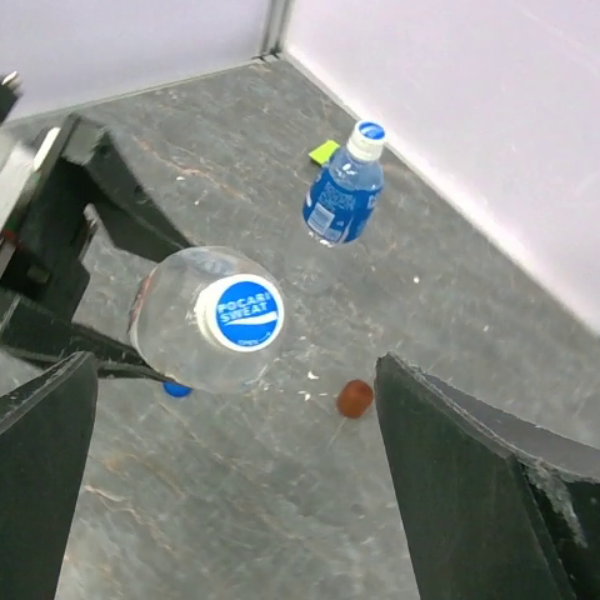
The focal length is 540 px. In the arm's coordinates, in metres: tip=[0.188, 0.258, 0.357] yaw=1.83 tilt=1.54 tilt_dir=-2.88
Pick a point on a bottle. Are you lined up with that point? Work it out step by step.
Bottle: at (209, 303)
Spot straight below the gripper: (175, 588)
Offset right in the image ≈ -0.006 m, ignoring height (the point only appears right of the landing spot because of the viewpoint)
Offset up in the image ≈ 0.043 m
Image right, in the arm's axes = (cos(yaw), sin(yaw)) = (cos(1.83), sin(1.83)) = (-0.256, 0.967)
Image up, in the arm's axes = (-sin(yaw), cos(yaw)) = (-0.967, -0.256)
Move = offset right * image right + offset up * image up = -0.006 * (-0.256, 0.967) + 0.043 * (-0.967, -0.256) = (-0.040, -0.017) m
Target = tip + move = (0.188, 0.258) + (-0.040, -0.017) = (0.148, 0.241) m
Distance to move = sqrt((-0.040)^2 + (-0.017)^2) = 0.043 m
Lined up (within 0.02 m)? 0.043 >= 0.02, so no
